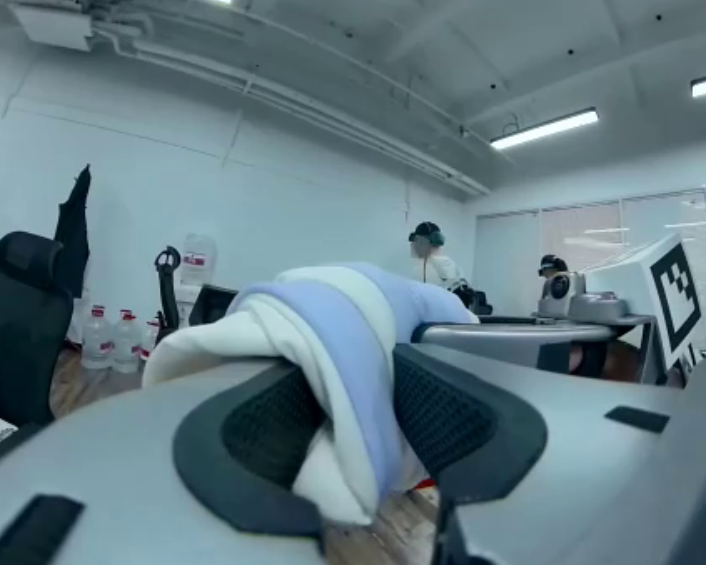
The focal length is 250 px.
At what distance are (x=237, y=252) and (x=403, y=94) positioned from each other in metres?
2.640

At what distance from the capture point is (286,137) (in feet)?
7.663

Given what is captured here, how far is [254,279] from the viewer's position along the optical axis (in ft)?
7.856

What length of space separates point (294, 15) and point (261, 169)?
1648 millimetres

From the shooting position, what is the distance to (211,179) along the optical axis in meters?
2.035

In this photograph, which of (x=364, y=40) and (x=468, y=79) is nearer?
(x=364, y=40)

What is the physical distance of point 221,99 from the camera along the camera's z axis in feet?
6.280

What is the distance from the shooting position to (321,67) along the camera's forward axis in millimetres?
2009

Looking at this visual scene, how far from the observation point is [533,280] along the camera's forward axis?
9.687ft

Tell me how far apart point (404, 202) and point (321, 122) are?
1591 mm

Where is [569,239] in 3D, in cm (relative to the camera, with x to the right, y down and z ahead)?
(268.1, -39.9, 254.0)

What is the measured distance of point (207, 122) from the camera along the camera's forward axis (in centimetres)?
190.6

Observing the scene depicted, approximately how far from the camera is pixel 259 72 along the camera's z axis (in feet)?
6.257

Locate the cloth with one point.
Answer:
(334, 367)

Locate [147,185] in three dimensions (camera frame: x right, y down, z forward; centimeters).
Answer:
(-183.8, -76.7, 174.9)

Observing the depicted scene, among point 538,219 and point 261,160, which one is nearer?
point 261,160

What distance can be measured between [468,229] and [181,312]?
13.056ft
